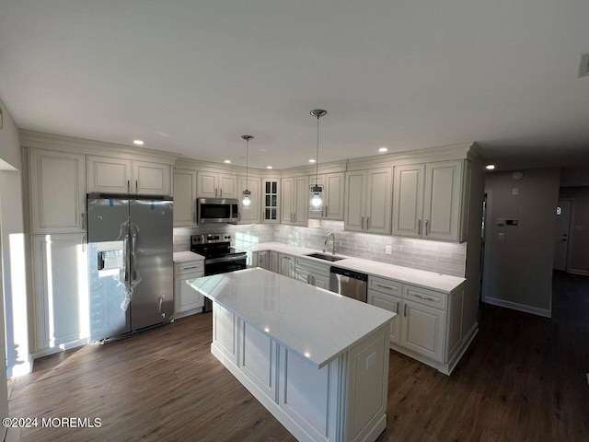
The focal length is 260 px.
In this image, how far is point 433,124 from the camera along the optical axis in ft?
7.25

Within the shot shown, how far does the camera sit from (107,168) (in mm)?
3176

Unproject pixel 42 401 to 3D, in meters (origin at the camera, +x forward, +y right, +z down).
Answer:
(2.26, -2.20, 1.57)

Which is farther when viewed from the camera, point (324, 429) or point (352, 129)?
point (352, 129)

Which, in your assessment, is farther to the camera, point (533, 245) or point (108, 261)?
point (533, 245)

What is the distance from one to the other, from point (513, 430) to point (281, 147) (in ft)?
11.2

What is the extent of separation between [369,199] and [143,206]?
3.06 meters

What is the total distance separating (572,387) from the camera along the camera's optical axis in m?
2.55

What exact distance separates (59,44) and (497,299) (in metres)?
6.30

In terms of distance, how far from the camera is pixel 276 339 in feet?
5.21

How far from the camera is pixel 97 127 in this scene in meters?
2.50

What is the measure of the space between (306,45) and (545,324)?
17.1 feet

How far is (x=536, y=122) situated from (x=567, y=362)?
2.85 meters

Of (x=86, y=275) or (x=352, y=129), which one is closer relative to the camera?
(x=352, y=129)

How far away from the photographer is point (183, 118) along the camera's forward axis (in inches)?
86.1

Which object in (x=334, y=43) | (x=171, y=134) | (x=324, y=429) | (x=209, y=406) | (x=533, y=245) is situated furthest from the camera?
(x=533, y=245)

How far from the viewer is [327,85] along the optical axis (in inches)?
60.4

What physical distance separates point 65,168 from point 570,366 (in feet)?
19.9

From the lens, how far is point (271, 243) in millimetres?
5543

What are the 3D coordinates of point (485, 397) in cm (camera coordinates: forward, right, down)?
(241, 178, 165)

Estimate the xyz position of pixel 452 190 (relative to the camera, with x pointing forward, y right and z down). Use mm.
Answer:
(2920, 1782, -348)

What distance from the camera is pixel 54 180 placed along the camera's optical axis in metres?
2.83

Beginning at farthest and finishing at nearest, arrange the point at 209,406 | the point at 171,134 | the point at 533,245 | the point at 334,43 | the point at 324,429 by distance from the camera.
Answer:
the point at 533,245
the point at 171,134
the point at 209,406
the point at 324,429
the point at 334,43
